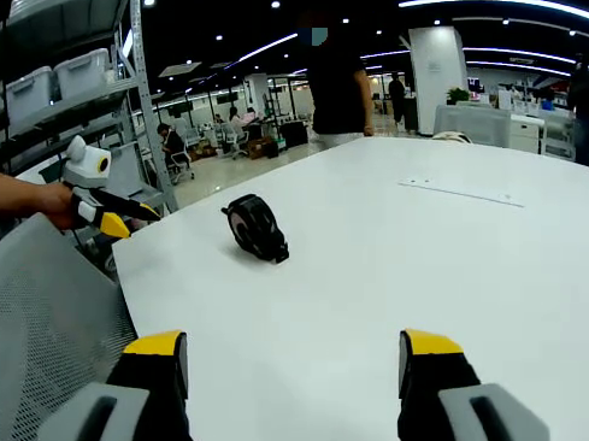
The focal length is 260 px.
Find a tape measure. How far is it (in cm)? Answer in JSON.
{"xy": [253, 228], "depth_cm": 34.9}
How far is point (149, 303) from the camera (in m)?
0.308
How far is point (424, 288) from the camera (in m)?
0.254
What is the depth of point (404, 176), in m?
0.596
